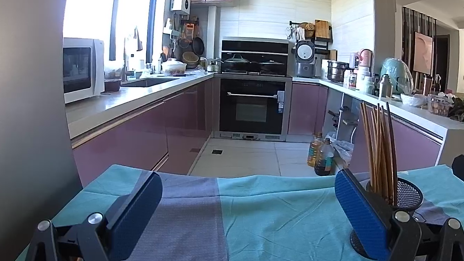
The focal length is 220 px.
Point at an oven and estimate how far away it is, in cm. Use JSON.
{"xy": [253, 109], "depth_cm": 237.1}
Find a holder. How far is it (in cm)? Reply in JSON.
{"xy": [403, 200], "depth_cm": 24.4}
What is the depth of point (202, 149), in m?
2.053
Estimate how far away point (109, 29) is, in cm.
130.9
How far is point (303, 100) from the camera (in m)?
2.306
